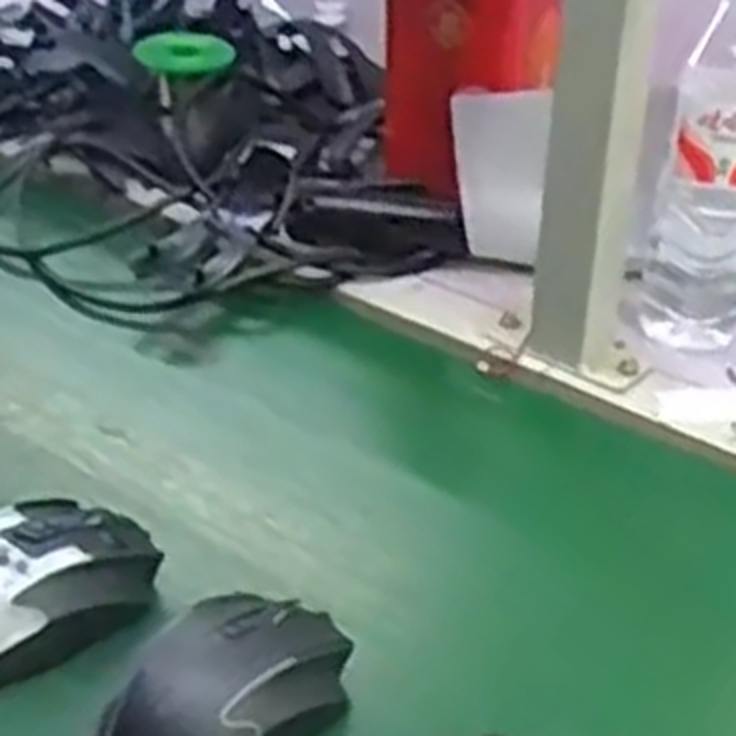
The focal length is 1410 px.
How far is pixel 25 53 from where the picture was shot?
1.140 metres

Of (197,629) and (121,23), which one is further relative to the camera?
(121,23)

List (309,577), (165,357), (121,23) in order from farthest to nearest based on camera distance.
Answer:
(121,23), (165,357), (309,577)

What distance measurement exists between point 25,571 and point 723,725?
0.494m

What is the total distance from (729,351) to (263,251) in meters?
0.288

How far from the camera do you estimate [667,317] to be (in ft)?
2.764

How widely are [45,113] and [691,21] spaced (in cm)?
50.9

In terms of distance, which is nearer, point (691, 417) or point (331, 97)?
point (691, 417)

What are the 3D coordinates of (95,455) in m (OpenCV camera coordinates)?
(-0.133, 0.044, 0.714)

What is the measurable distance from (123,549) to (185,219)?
30.0 centimetres

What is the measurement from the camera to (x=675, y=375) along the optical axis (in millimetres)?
797

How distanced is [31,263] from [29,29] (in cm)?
34.1

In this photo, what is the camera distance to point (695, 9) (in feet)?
2.428

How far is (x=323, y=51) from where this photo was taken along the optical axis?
1051mm

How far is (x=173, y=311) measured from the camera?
866 mm

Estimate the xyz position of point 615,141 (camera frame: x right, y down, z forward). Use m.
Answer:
(0.127, -0.116, 0.735)

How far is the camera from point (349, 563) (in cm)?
66.5

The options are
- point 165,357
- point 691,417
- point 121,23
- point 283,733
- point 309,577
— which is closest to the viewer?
point 283,733

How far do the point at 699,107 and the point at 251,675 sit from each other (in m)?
0.406

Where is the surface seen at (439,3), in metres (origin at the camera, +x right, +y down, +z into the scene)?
(0.044, -0.215, 0.871)

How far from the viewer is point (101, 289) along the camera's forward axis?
2.873 feet

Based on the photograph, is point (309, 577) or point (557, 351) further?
point (557, 351)

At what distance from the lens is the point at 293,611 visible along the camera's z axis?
0.595 meters
